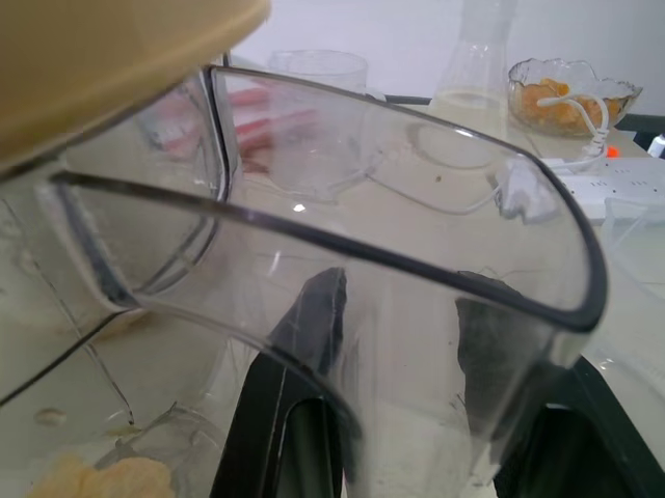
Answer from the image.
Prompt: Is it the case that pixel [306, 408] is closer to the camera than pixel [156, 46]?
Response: Yes.

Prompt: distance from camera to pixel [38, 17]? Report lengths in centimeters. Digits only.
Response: 7.7

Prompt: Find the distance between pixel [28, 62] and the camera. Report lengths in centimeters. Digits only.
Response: 7.5

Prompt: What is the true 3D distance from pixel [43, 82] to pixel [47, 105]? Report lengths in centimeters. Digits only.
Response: 0.4

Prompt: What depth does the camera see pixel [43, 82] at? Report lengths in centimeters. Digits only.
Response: 7.6

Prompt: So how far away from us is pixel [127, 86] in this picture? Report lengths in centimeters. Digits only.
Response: 8.4

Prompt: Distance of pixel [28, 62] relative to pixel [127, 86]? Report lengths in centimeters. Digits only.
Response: 1.7

